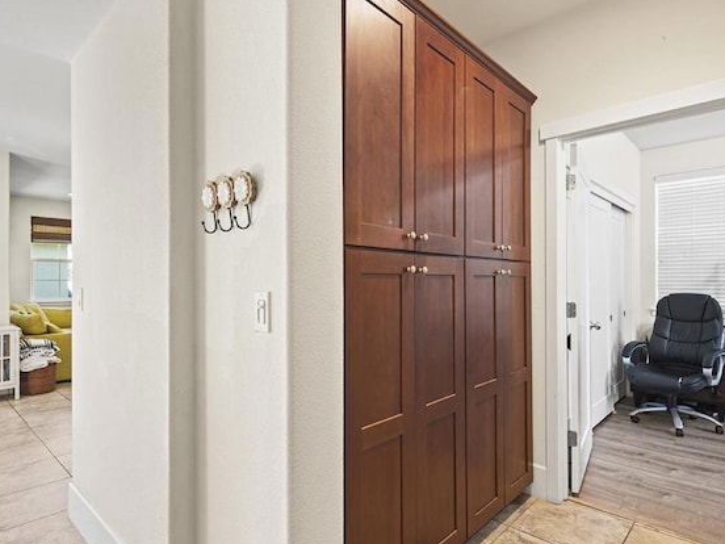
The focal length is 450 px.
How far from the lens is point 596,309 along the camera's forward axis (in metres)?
3.81

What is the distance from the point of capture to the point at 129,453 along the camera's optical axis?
182 centimetres

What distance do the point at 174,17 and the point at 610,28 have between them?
2134 millimetres

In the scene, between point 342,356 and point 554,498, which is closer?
point 342,356

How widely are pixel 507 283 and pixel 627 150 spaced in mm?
3101

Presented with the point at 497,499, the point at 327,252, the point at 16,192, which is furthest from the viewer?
the point at 16,192

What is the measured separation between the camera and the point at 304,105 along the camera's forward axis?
1.27 metres

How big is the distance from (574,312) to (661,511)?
3.74 ft

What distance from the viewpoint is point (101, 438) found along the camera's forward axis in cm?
207

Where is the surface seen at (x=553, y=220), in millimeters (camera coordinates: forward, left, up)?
(2538, -1071, 290)

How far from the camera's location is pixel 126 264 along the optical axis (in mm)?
1871

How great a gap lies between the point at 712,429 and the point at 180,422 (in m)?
4.22

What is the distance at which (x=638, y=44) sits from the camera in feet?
7.44

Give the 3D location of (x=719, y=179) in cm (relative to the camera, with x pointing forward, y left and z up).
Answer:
(454, -358, 93)

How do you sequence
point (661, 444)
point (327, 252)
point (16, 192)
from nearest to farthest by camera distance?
point (327, 252)
point (661, 444)
point (16, 192)

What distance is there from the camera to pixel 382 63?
1.58 m

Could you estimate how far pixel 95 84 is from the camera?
2180 mm

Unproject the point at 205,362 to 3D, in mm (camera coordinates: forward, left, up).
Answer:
(1591, 549, -315)

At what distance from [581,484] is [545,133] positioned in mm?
2079

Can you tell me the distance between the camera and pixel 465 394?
6.64 ft

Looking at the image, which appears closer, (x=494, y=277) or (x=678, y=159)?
(x=494, y=277)

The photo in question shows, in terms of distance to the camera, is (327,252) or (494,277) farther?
(494,277)

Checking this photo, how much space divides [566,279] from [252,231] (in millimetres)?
1965
